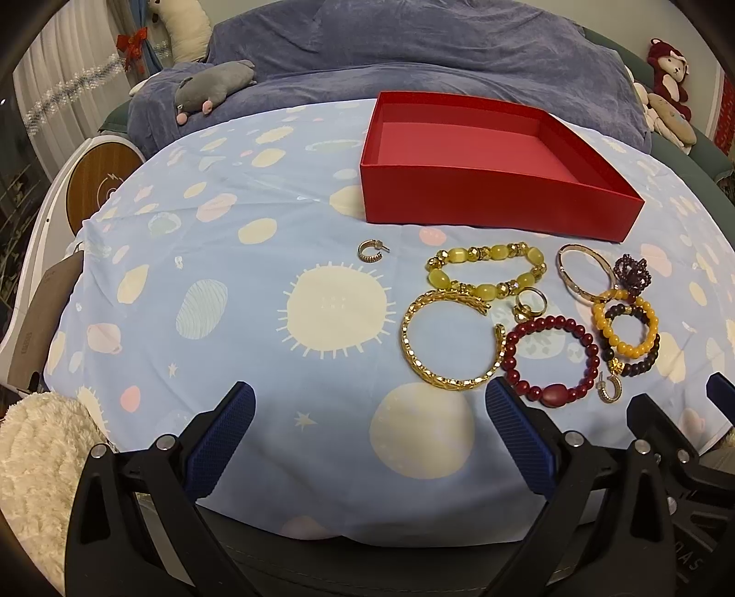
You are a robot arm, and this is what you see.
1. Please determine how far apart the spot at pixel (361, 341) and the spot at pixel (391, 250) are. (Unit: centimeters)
7.0cm
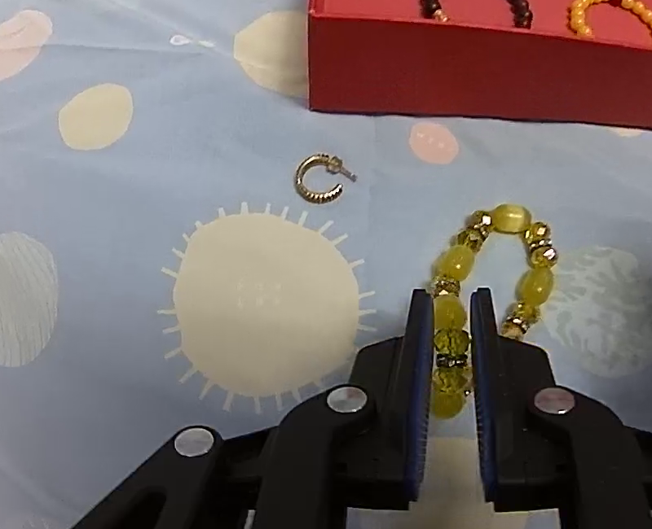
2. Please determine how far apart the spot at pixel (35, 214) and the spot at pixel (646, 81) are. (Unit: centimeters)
24.1cm
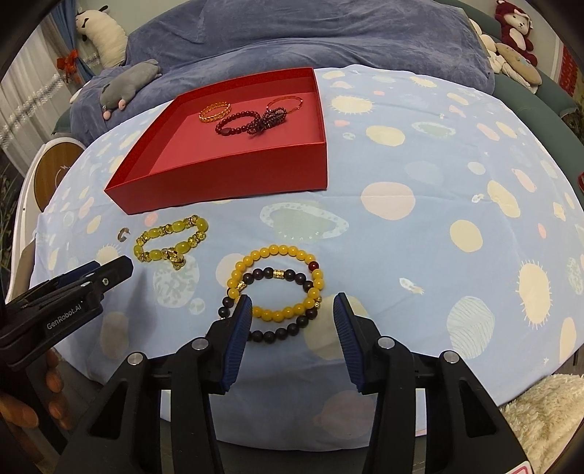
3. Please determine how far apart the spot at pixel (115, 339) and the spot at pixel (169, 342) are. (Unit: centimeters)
7.0cm
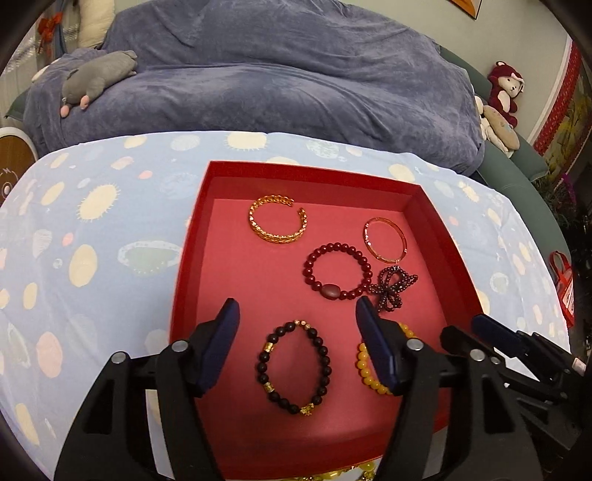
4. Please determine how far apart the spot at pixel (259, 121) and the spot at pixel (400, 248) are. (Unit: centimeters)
62.8cm
